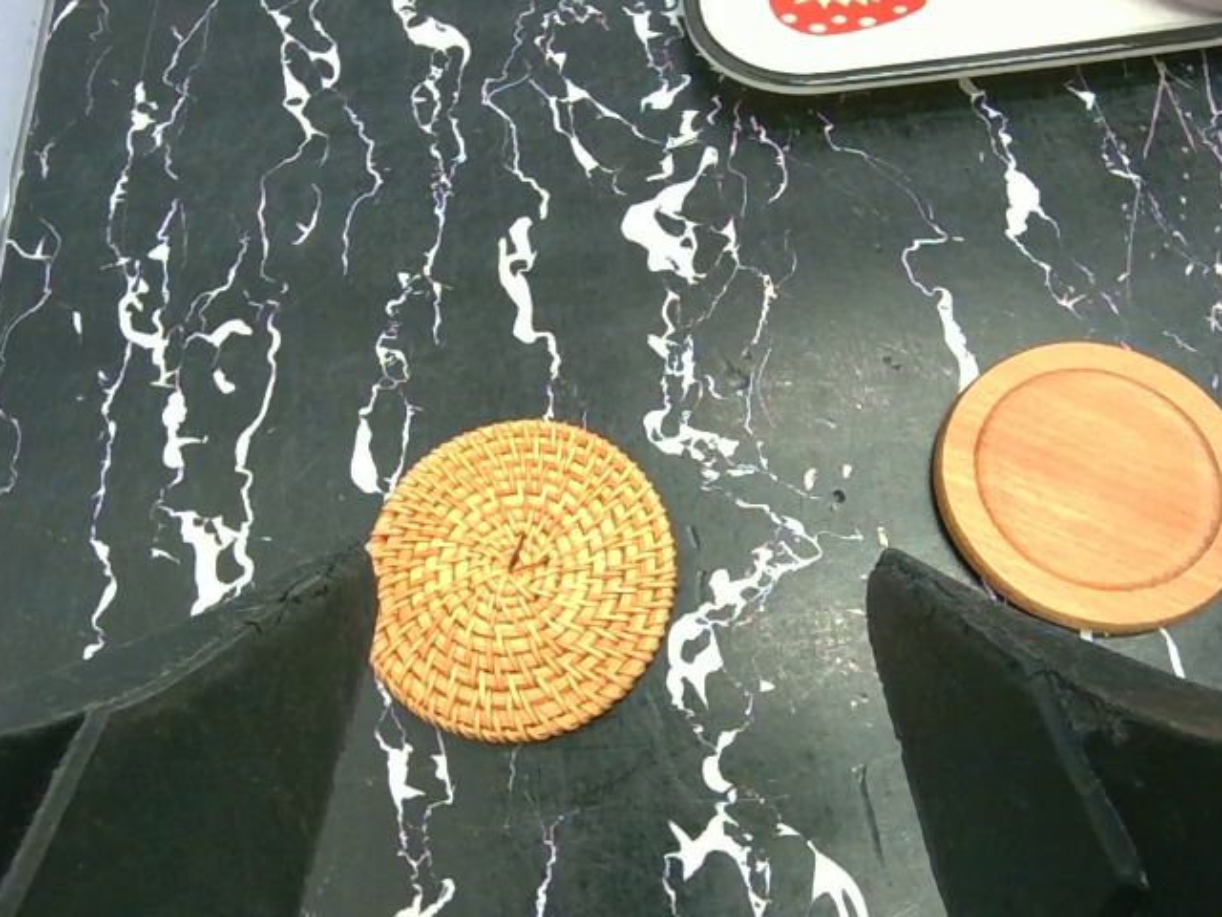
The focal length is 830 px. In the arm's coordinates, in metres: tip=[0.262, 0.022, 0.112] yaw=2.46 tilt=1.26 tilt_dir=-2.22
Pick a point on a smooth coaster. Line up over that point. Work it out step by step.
Smooth coaster: pixel (1095, 469)
Spot straight below the gripper: (652, 650)
Offset right in the image ≈ 0.132 m
Offset up in the image ≈ 0.052 m
Image right, in the arm's axes = (cos(yaw), sin(yaw)) = (cos(2.46), sin(2.46)) = (-0.777, 0.630)
Image up, in the arm's axes = (-sin(yaw), cos(yaw)) = (-0.630, -0.777)
Move = offset right · image right + offset up · image up = 0.132 · (-0.777, 0.630) + 0.052 · (-0.630, -0.777) = (-0.135, 0.043) m
New position = tip + move = (0.262, 0.022) + (-0.135, 0.043) = (0.127, 0.065) m
Length of the move = √((-0.135)² + 0.043²) = 0.142 m
Lined up before moving (within 0.02 m)? 0.142 ≥ 0.02, so no
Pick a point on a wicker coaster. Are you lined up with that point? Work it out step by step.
Wicker coaster: pixel (520, 549)
Spot straight below the gripper: (652, 650)
Offset right in the image ≈ -0.040 m
Offset up in the image ≈ 0.030 m
Image right, in the arm's axes = (cos(yaw), sin(yaw)) = (cos(2.46), sin(2.46)) = (-0.777, 0.630)
Image up, in the arm's axes = (-sin(yaw), cos(yaw)) = (-0.630, -0.777)
Move = offset right · image right + offset up · image up = -0.040 · (-0.777, 0.630) + 0.030 · (-0.630, -0.777) = (0.012, -0.049) m
New position = tip + move = (0.262, 0.022) + (0.012, -0.049) = (0.274, -0.027) m
Length of the move = √(0.012² + (-0.049)²) = 0.050 m
Lined up (within 0.02 m)? 0.050 ≥ 0.02, so no
